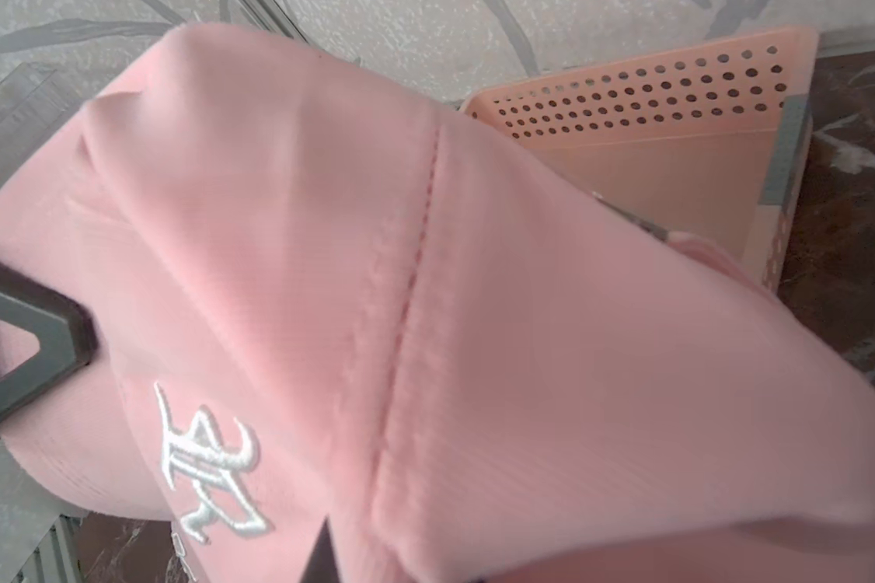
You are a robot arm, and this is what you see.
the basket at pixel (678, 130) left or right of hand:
Right.
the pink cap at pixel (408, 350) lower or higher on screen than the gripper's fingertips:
Higher.
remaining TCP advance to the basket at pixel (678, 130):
37.3 centimeters.
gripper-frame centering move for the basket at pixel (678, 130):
Right: 24.4 centimeters / down: 4.8 centimeters.
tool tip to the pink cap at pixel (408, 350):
3.8 centimeters.
